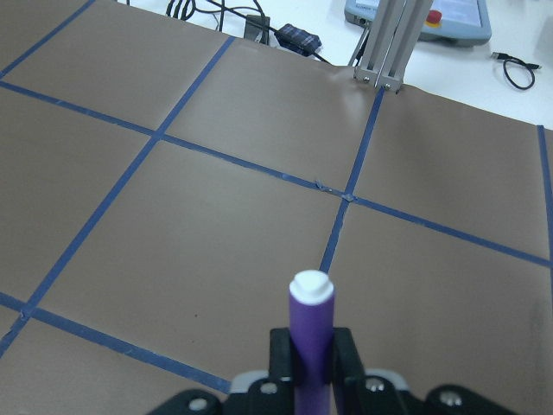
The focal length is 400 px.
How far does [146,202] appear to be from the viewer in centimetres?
43.9

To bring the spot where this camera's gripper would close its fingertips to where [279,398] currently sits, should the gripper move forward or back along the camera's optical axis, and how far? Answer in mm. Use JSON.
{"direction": "back", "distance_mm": 52}

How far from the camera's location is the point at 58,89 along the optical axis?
0.526 m

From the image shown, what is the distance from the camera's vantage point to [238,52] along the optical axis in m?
0.606

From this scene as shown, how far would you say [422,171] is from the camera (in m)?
0.504

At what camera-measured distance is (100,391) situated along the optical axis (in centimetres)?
33.0

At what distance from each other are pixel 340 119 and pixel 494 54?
1.481 ft

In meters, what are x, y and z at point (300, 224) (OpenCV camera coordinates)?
(0.024, 0.017, 0.442)

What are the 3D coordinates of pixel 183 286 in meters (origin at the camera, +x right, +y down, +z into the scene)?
(-0.092, 0.075, 0.389)

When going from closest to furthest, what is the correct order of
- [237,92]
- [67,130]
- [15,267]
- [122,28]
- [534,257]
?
[15,267] → [534,257] → [67,130] → [237,92] → [122,28]

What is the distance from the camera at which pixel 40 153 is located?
1.520 feet

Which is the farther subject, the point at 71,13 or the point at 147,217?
the point at 71,13

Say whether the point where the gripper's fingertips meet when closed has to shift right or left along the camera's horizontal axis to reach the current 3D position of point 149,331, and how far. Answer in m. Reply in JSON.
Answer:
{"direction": "left", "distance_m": 0.129}

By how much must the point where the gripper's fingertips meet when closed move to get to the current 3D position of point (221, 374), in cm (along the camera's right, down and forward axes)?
(-6.2, 8.6, 18.6)

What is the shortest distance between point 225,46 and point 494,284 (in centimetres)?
48.8

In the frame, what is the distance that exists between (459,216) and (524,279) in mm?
94

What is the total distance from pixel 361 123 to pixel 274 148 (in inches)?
5.16

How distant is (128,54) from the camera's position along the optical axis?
0.578m

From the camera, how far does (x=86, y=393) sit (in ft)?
1.077

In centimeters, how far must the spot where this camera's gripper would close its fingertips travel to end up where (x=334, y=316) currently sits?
23.4

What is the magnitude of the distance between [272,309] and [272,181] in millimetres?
156

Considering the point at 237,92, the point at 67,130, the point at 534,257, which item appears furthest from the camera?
the point at 237,92

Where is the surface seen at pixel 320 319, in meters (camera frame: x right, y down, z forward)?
(0.014, 0.037, 0.134)

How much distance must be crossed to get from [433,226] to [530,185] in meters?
0.160

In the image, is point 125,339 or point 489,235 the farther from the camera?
point 489,235

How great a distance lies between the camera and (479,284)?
42.0 cm

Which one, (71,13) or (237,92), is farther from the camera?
(71,13)
